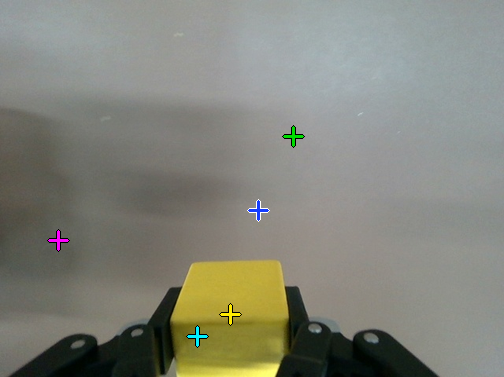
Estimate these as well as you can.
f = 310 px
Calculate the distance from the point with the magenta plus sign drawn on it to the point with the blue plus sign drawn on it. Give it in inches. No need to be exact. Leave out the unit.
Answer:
13
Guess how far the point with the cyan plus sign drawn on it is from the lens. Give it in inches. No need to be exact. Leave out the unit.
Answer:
5
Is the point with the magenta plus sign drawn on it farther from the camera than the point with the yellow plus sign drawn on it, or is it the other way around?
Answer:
point with the magenta plus sign drawn on it
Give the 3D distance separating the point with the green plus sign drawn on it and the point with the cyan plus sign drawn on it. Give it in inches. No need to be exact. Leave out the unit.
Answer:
13
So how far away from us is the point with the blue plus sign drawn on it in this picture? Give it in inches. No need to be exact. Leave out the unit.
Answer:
18
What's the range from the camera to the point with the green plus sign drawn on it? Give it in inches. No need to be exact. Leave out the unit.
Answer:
16
